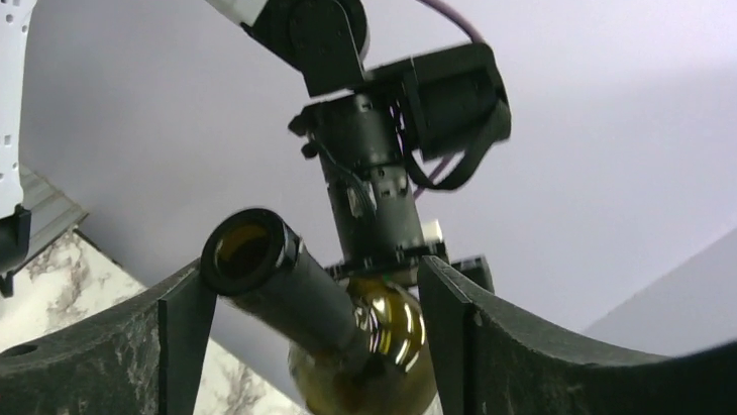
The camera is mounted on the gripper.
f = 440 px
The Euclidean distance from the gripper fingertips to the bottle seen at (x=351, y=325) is 3.7 centimeters.
